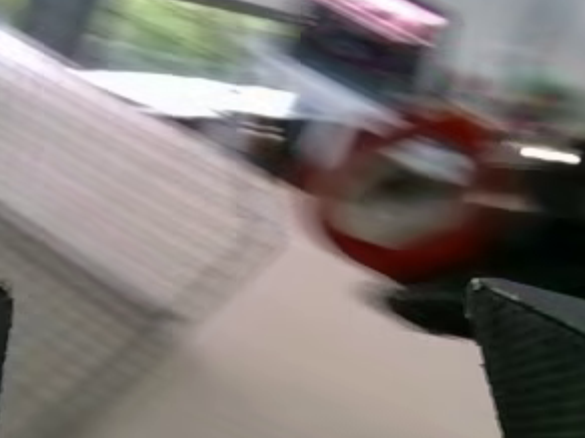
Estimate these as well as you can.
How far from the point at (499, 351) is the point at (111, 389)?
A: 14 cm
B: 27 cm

B

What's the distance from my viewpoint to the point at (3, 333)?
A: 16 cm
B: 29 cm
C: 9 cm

C

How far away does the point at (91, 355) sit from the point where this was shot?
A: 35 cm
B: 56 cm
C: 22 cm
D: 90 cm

A

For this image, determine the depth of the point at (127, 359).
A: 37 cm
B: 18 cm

A

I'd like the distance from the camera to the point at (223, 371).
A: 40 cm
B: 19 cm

A

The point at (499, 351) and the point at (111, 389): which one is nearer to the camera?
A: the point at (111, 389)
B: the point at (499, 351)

B

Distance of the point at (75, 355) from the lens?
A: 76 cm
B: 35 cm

B

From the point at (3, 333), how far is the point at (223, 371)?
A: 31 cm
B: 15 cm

A

